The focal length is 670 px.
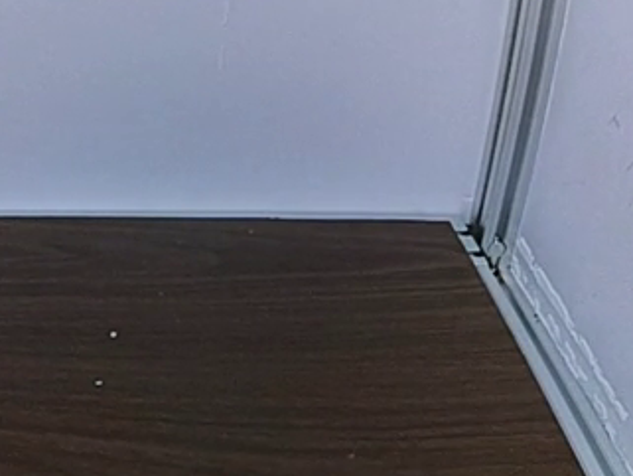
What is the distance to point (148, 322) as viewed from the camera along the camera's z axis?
0.349m

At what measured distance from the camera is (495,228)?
49.0 cm

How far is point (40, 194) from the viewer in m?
0.451

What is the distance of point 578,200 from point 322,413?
0.221m

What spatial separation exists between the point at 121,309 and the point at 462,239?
0.251 metres

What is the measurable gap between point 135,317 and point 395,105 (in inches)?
8.99

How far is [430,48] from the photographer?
1.443ft

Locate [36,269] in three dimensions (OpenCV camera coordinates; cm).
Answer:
(-17.0, 1.9, 38.2)

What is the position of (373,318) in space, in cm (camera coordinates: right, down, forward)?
(3.2, 4.5, 37.1)

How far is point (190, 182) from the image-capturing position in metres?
0.463

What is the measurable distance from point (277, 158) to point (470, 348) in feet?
0.635

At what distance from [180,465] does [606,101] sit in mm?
308

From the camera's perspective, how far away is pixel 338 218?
46.9cm

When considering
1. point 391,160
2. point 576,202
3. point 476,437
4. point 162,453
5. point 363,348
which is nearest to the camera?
point 162,453

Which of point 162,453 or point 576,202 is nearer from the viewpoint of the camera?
point 162,453

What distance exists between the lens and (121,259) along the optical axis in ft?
1.315

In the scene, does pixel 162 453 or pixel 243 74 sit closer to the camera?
pixel 162 453

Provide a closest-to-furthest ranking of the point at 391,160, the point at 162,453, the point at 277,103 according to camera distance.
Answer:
the point at 162,453 < the point at 277,103 < the point at 391,160

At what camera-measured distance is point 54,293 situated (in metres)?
0.362

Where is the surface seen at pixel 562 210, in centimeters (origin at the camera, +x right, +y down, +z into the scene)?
(16.5, -1.9, 42.7)

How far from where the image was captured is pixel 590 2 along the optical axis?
38.3 centimetres

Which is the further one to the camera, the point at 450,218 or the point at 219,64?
the point at 450,218

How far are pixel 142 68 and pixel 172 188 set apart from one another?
0.089 meters
